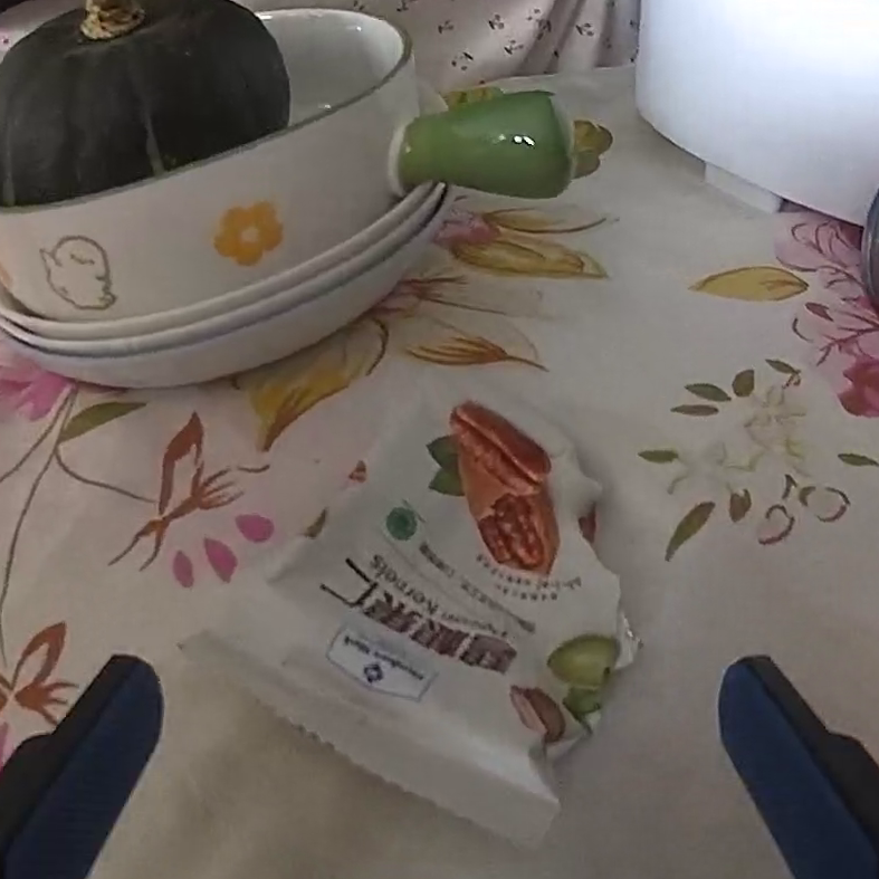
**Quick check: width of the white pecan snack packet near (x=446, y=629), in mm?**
Around 68 mm across.

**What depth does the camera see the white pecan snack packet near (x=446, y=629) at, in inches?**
The white pecan snack packet near (x=446, y=629) sits about 5.4 in away.

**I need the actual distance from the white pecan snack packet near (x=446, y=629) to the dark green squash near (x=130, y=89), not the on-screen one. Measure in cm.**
The distance is about 14.8 cm.

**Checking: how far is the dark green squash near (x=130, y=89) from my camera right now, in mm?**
That's 138 mm.

